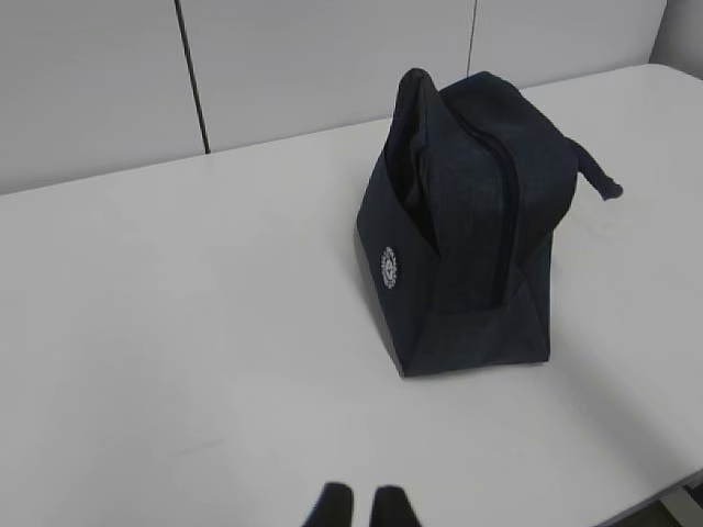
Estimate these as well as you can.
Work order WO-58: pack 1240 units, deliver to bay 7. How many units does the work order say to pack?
1240 units

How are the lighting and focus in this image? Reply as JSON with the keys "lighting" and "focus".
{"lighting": "bright and even, with soft shadows", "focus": "slightly soft"}

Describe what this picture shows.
A dark fabric bag with a zip and a small round white logo stands on a white surface in front of pale panels, with two dark gripper tips at the bottom edge.

Give the depth of the lunch bag seen at (472, 231) relative to the camera. [cm]
33.4cm

Between point (441, 505) and the lunch bag seen at (472, 231), how far is it? [cm]
16.9cm

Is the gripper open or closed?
The gripper looks nearly closed, with a small gap between its tips.

Camera distance of point (319, 423)? [cm]
37.7cm

Find the distance between point (234, 504) and the camera. [cm]
33.9cm

